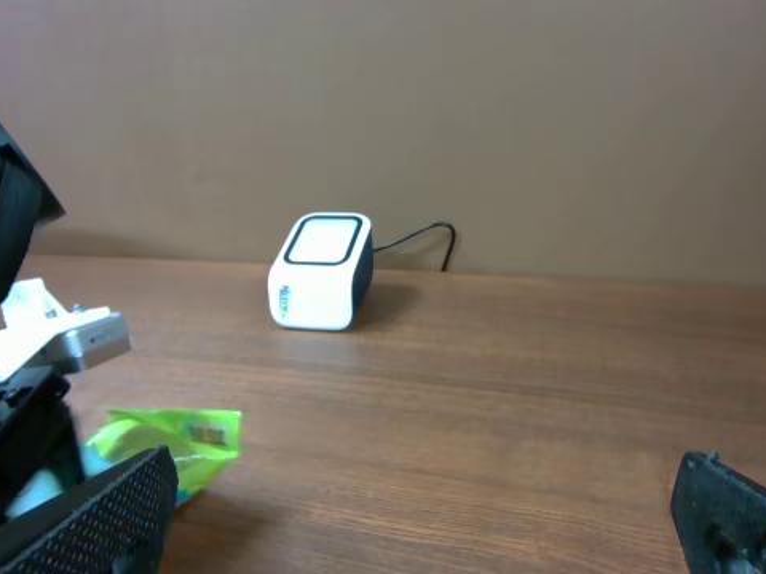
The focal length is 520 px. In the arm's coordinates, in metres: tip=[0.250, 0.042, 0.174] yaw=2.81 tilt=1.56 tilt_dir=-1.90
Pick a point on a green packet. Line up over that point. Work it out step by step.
Green packet: pixel (197, 431)
Going straight down, the gripper lands: below the picture
Gap right in the picture ~ -0.142 m
Gap up in the picture ~ 0.171 m
Picture right, in the arm's axes = (cos(yaw), sin(yaw)) = (cos(2.81), sin(2.81)) = (-0.946, 0.326)
Picture up, in the arm's axes = (-sin(yaw), cos(yaw)) = (-0.326, -0.946)
Move = gap right * picture right + gap up * picture up = -0.142 * (-0.946, 0.326) + 0.171 * (-0.326, -0.946) = (0.079, -0.208) m
Goal = tip + move = (0.250, 0.042) + (0.079, -0.208) = (0.329, -0.166) m
Length of the move = sqrt(0.079**2 + (-0.208)**2) = 0.222 m
Lined up to begin with (within 0.02 m)? 0.222 >= 0.02, so no
